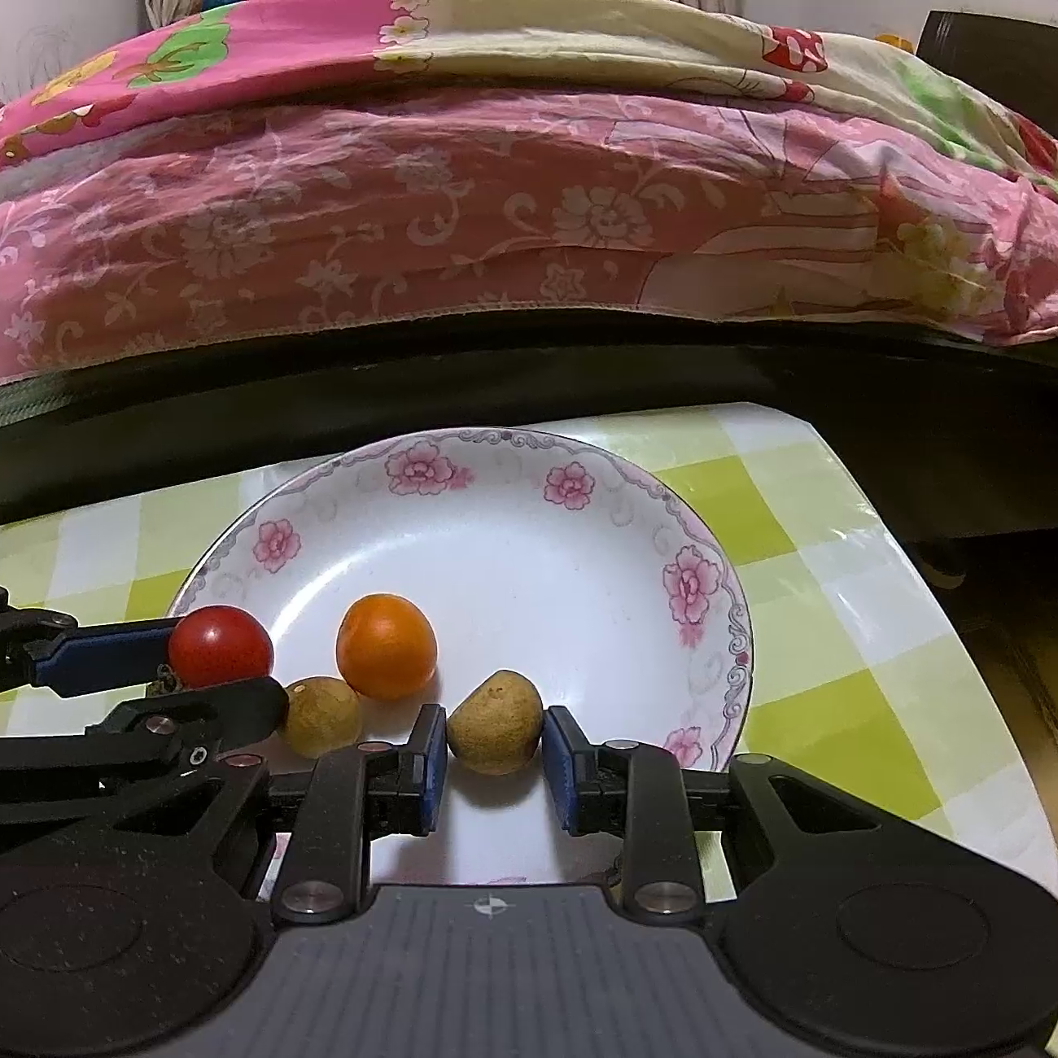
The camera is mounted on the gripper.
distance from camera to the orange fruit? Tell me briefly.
The camera is 17.0 cm from the orange fruit.

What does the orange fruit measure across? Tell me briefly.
Roughly 3.0 cm.

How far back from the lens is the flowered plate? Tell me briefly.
The depth is 18.2 cm.

